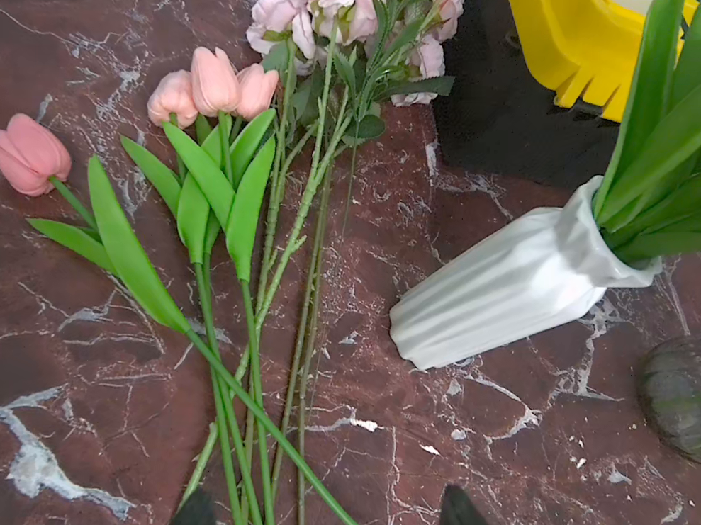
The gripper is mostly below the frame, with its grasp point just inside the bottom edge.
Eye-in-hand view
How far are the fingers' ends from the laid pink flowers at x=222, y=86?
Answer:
It's 29.7 centimetres.
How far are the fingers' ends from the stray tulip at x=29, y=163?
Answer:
It's 27.8 centimetres.
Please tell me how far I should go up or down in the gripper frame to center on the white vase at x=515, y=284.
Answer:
The gripper should go 4.7 centimetres down.
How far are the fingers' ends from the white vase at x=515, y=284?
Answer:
It's 18.9 centimetres.
